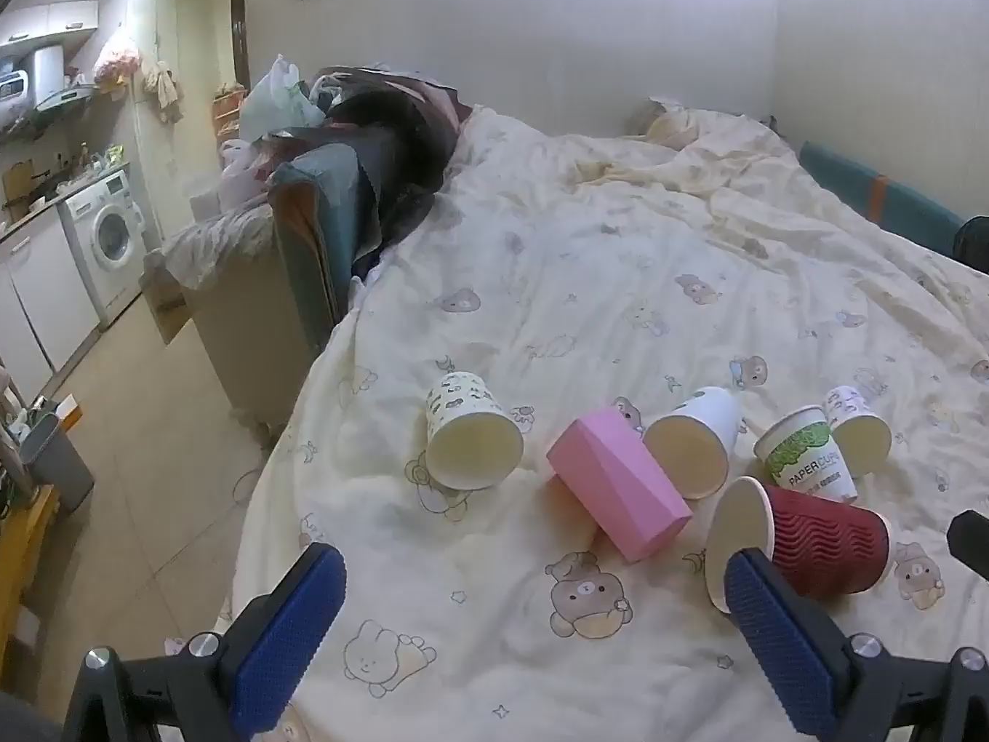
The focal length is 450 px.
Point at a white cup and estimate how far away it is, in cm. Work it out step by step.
Location: (472, 438)
Edge pixels: (426, 464), (500, 407)
Size in pixels = sqrt((500 - 426)^2 + (464 - 407)^2) = 93 px
Actual size ≈ 6.7 cm
Depth = focal length * actual size / size in pixels = 450 * 6.7 / 93 = 32.4 cm
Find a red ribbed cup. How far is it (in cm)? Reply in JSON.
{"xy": [831, 550], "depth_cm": 22.1}
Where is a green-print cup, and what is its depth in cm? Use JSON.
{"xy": [799, 451], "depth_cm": 30.4}
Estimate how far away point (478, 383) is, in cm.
34.5
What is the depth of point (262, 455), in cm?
100.1
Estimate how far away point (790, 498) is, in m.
0.237
